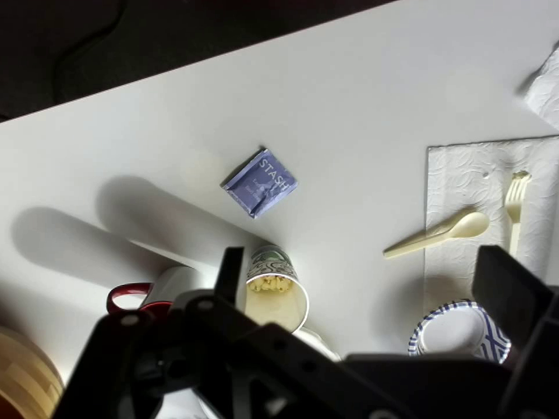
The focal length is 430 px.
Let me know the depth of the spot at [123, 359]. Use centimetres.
Roughly 9 cm
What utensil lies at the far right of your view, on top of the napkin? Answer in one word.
Fork
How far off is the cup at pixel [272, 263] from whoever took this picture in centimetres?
Roughly 51 cm
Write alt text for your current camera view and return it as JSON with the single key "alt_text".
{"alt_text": "Overhead view of a white table with a packet, cups, cutlery and a paper napkin, partly blocked by a black gripper."}
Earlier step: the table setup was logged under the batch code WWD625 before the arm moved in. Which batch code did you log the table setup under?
Batch code WWD625
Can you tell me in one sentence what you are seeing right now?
I see a white tabletop from above with a purple Stash packet, a paper cup on its side, a red and white mug, pale plastic cutlery, a napkin and a blue-patterned bowl, with black gripper parts in the foreground.
